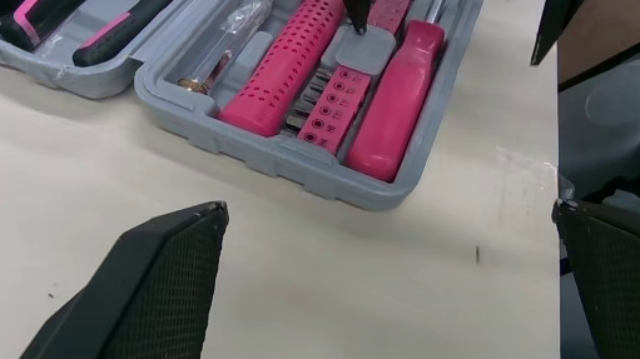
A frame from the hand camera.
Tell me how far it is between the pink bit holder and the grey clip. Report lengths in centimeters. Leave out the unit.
3.0
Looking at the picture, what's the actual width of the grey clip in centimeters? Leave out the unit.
2.2
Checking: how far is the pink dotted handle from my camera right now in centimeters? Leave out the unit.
20.1
